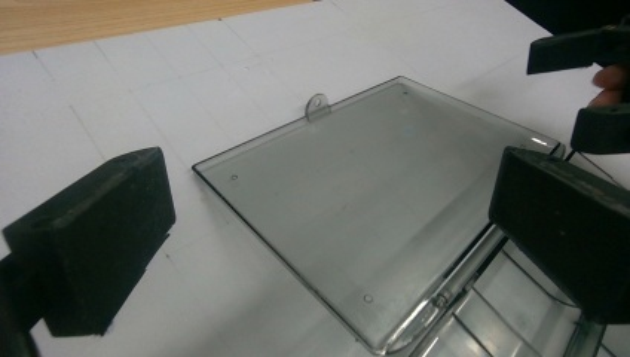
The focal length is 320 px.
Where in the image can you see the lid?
(357, 201)

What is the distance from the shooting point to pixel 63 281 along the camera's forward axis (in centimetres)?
5.6

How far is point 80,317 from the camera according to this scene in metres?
0.059
